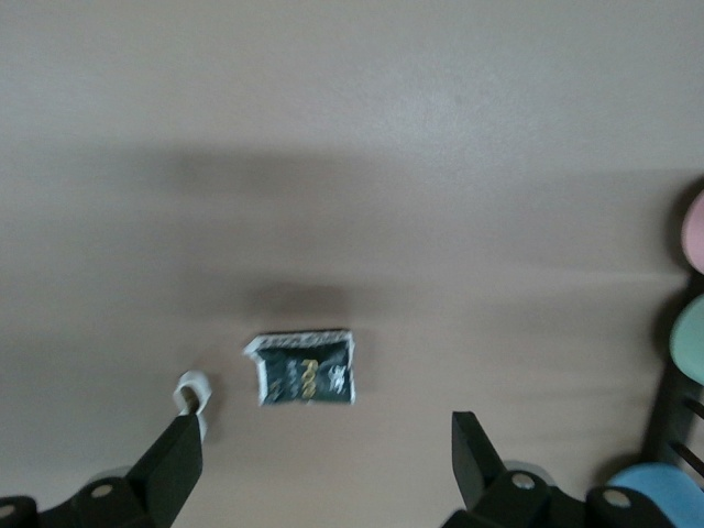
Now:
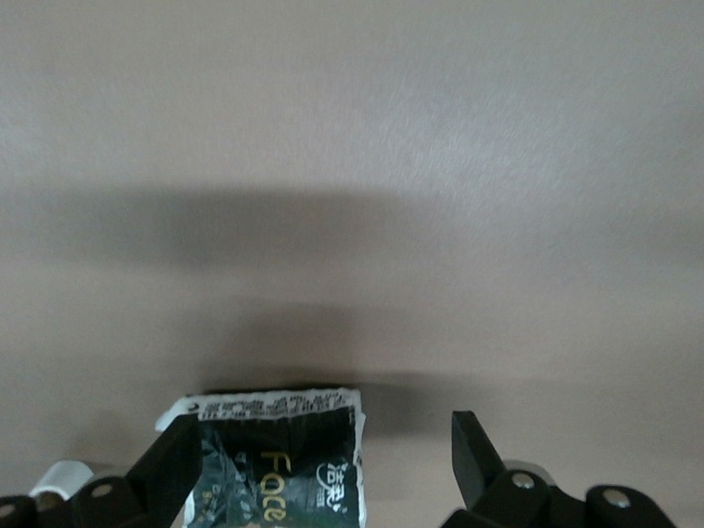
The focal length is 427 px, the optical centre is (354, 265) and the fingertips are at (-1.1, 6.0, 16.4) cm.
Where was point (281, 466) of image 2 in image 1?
[313, 366]
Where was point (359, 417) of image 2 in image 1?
[351, 345]
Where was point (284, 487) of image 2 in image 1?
[315, 377]
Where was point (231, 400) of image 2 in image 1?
[284, 337]
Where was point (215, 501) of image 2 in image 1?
[278, 386]
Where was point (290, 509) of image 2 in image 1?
[316, 390]
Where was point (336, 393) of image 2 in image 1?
[339, 332]
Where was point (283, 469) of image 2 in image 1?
[314, 368]
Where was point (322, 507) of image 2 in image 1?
[332, 390]
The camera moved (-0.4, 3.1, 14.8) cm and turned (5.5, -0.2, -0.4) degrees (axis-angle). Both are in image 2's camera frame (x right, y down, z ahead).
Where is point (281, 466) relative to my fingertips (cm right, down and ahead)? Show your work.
Match in image 1: (313, 366)
Lens distortion: small
Without the rotation = (313, 366) rotated by (-5.5, 0.2, 0.4) degrees = (313, 410)
Disparity in y = 410 - 466 = -56 px
Pixels from centre = 410 - 265 = 145 px
Depth = (focal length * move down - pixels from centre * move ahead) / disparity = (427 * 3.1 - 145 * 14.8) / (-56) = (1323.7 - 2146) / (-56) = -822.3 / (-56) = 14.7 cm
Right of the camera = (x - centre x) * depth / focal length = (281 - 354) * 14.7 / 427 = -2.5 cm
Down from the camera = (y - centre y) * depth / focal length = (466 - 265) * 14.7 / 427 = 6.9 cm
Offset = (right, down, depth) - fingertips = (-2.5, 6.9, 14.7) - (-1.1, 6.0, 16.4) = (-1.4, 0.9, -1.7) cm
Would closing now pinch that exact spot? yes
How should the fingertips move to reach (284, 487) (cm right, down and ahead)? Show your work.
Match in image 1: (315, 377)
Lens distortion: small
Without the rotation = (315, 377) rotated by (-5.5, 0.2, 0.4) degrees = (314, 422)
Disparity in y = 422 - 487 = -65 px
Pixels from centre = 422 - 265 = 157 px
Depth = (focal length * move down - pixels from centre * move ahead) / disparity = (427 * 3.1 - 157 * 14.8) / (-65) = (1323.7 - 2323.6) / (-65) = -999.9 / (-65) = 15.4 cm
Right of the camera = (x - centre x) * depth / focal length = (284 - 354) * 15.4 / 427 = -2.5 cm
Down from the camera = (y - centre y) * depth / focal length = (487 - 265) * 15.4 / 427 = 8.0 cm
Offset = (right, down, depth) - fingertips = (-2.5, 8.0, 15.4) - (-1.1, 6.0, 16.4) = (-1.4, 2.0, -1.0) cm
Would closing now pinch that exact spot? no
